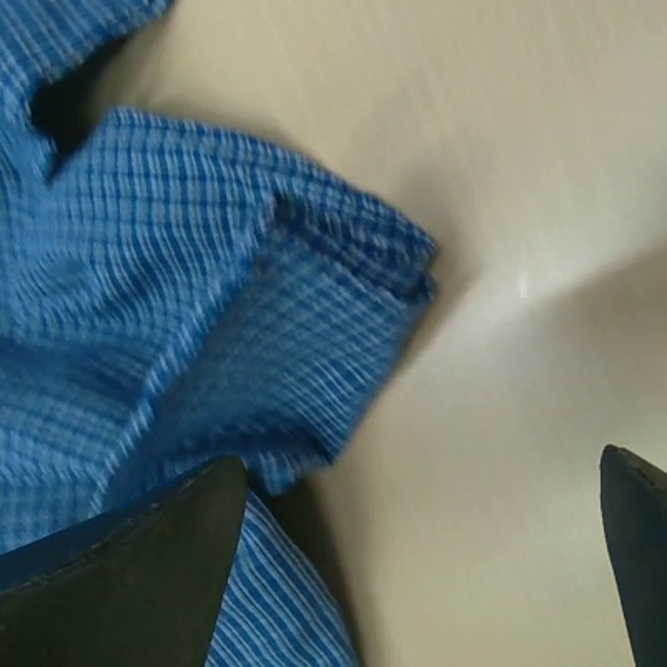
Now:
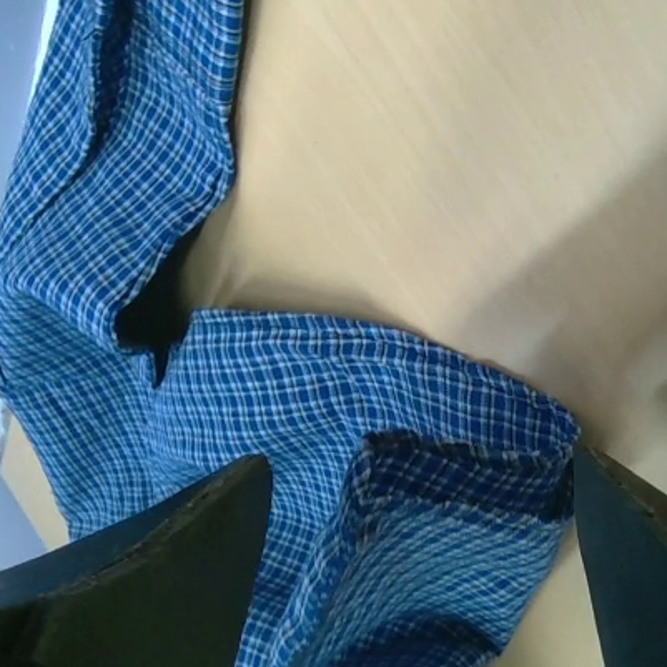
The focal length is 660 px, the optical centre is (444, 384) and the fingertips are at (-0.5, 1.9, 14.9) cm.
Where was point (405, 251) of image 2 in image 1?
[320, 89]
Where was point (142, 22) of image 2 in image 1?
out of view
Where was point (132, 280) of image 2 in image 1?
[57, 60]
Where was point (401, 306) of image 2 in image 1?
[307, 138]
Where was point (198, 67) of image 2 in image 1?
out of view
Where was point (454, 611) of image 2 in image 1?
[299, 410]
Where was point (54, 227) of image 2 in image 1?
out of view
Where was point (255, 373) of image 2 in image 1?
[160, 175]
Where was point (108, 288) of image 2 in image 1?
[32, 60]
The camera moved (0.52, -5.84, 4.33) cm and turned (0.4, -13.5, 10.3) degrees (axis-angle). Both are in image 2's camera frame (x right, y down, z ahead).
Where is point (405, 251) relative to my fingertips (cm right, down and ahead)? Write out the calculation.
Match in image 1: (320, 89)
Lens distortion: small
Without the rotation = (320, 89) rotated by (-0.4, 13.5, -10.3) degrees = (428, 114)
Shift in y = 114 - 251 = -137 px
Pixels from centre = 114 - 384 = -270 px
Depth = (focal length * move down - pixels from centre * move ahead) / shift = (660 * (-5.84) - (-270) * 4.33) / (-137) = (-3854.4 - (-1169.1)) / (-137) = -2685.3 / (-137) = 19.6 cm
Right of the camera = (x - centre x) * depth / focal length = (405 - 444) * 19.6 / 660 = -1.2 cm
Down from the camera = (y - centre y) * depth / focal length = (251 - 384) * 19.6 / 660 = -3.9 cm
Offset = (right, down, depth) - fingertips = (-1.2, -3.9, 19.6) - (-0.5, 1.9, 14.9) = (-0.7, -5.8, 4.7) cm
Between the fingers? no
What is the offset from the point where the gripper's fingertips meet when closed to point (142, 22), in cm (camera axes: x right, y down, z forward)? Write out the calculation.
Match in image 1: out of view, so can't triangulate
Estimated depth ≈ 21.0 cm
Right of the camera ≈ -9.8 cm
Down from the camera ≈ -11.7 cm
Offset = (right, down, depth) - fingertips = (-9.8, -11.7, 21.0) - (-0.5, 1.9, 14.9) = (-9.3, -13.6, 6.1) cm
Between the fingers? no
